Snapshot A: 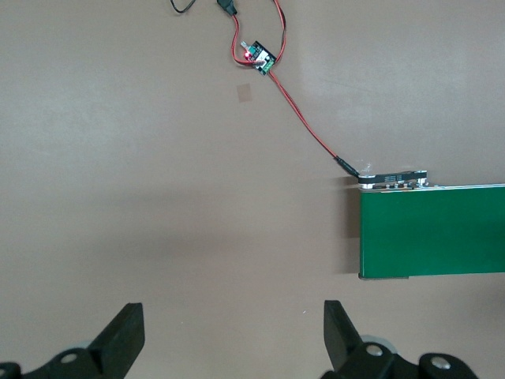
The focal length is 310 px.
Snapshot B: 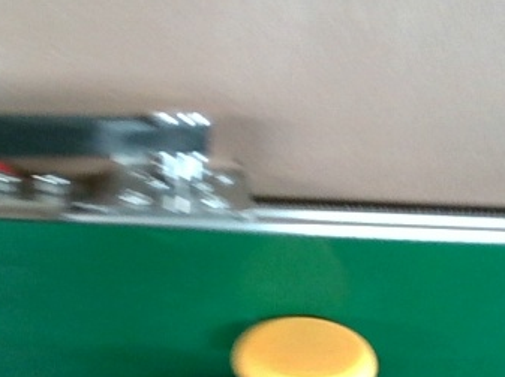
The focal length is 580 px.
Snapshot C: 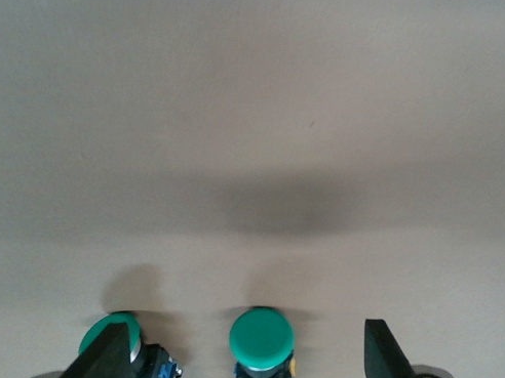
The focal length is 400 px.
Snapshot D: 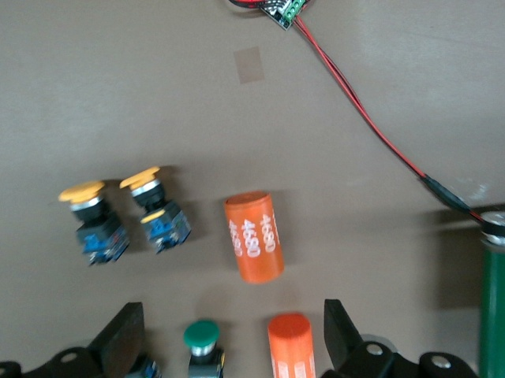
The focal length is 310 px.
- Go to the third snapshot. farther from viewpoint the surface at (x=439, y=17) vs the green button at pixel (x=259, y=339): the green button at pixel (x=259, y=339)
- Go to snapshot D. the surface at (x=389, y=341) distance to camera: 347 mm
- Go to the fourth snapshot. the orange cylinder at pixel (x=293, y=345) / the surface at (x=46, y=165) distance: 313 mm
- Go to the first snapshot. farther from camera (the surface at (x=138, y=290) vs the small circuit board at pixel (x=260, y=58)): the surface at (x=138, y=290)
